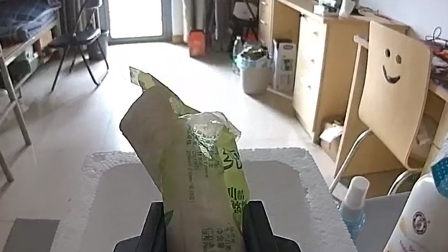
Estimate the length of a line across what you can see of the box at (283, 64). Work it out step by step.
Actual size ~ 36.8 cm
Endpoints: (281, 92), (285, 41)
Size in the image = sqrt((285 - 281)**2 + (92 - 41)**2) = 51 px
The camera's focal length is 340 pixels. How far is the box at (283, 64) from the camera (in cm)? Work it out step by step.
Depth = focal length * actual size / size in the image = 340 * 36.8 / 51 = 245.3 cm
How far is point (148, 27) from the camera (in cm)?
347.2
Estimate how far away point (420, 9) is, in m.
1.43
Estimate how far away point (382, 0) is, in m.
1.77
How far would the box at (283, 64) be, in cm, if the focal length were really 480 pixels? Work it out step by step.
Depth = focal length * actual size / size in the image = 480 * 36.8 / 51 = 346.4 cm
